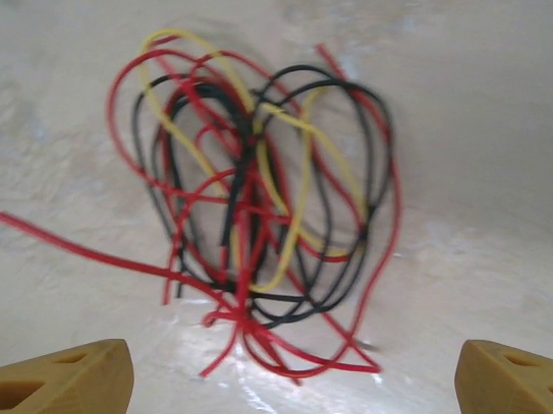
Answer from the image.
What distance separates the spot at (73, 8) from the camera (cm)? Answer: Around 29.3 cm.
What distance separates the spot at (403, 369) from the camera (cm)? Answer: Around 21.6 cm.
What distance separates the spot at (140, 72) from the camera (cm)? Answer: Around 26.7 cm.
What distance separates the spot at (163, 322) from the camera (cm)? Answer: Around 25.8 cm.
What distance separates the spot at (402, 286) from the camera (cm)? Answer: Around 22.0 cm.
